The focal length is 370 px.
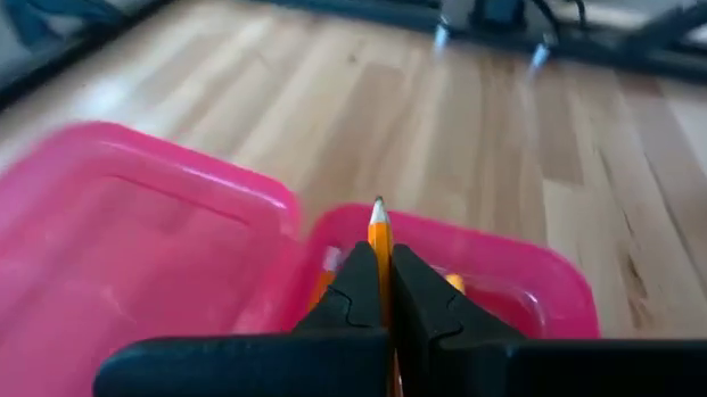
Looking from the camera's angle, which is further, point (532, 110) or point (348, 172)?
point (532, 110)

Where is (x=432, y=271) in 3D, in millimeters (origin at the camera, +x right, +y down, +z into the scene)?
(18, 17, 86)

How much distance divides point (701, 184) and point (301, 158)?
312 millimetres

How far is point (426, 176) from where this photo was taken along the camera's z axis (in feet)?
0.884

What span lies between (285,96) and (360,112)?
6.8cm

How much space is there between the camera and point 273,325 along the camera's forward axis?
18.6cm

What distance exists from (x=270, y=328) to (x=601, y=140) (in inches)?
12.10

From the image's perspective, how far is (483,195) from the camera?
0.858 ft

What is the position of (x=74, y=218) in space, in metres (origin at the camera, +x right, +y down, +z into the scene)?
(-0.171, 0.013, 0.226)

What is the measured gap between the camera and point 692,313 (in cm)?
21.0

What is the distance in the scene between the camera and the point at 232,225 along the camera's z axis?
0.230m

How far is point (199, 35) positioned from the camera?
0.386 meters

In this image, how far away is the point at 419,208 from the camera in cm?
24.9

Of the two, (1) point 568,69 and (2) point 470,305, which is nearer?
(2) point 470,305

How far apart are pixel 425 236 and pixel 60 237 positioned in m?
0.212

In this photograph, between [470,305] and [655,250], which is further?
[655,250]

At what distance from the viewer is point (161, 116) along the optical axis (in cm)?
29.6

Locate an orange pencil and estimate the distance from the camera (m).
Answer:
(379,234), 0.111 m
